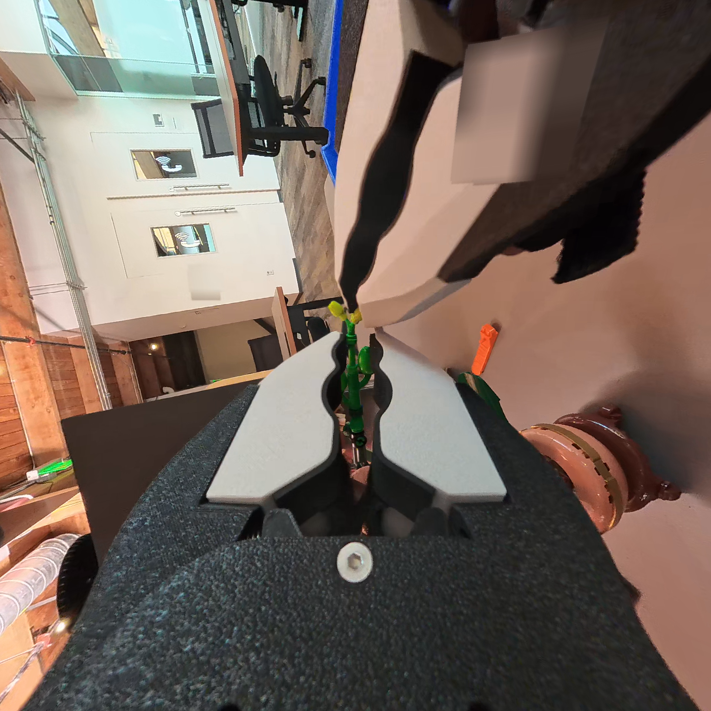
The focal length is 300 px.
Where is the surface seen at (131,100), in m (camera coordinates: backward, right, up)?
(-4.285, -3.215, 3.662)

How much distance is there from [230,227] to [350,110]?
5293 millimetres

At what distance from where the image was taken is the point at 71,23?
3655 mm

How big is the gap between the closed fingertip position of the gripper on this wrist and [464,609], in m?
0.11

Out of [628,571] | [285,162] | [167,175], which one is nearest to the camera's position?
[628,571]

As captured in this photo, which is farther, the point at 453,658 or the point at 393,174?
the point at 393,174

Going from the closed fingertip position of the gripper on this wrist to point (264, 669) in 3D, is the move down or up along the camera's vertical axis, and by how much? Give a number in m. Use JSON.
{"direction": "down", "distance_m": 0.050}

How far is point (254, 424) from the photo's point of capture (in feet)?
0.27

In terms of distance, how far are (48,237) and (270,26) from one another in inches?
145.98

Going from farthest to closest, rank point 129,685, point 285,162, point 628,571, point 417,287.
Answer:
point 285,162 → point 628,571 → point 417,287 → point 129,685

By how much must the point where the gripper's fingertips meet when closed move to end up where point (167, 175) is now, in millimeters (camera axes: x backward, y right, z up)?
(-4238, -2761, 2632)

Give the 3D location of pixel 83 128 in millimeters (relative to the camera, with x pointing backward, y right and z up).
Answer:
(-4088, -3727, 3108)

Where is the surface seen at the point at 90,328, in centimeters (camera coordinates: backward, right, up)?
(-400.0, -355.3, 36.5)

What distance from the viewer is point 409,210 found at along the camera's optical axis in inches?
3.13

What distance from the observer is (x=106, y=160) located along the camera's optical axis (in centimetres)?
415.4

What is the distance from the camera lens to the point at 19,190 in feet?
12.29

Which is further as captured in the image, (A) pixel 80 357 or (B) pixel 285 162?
(A) pixel 80 357

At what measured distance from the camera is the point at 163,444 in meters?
0.50

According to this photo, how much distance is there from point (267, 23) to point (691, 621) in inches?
206.46

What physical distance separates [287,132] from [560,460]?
2691 millimetres

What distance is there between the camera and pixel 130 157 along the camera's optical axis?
4248mm

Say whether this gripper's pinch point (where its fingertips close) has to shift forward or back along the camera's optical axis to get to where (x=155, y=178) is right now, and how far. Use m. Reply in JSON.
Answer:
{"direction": "forward", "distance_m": 4.192}

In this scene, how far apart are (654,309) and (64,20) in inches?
255.32

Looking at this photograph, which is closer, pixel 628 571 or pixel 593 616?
pixel 593 616

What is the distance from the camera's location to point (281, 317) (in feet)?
6.33

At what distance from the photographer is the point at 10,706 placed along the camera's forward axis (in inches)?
86.71
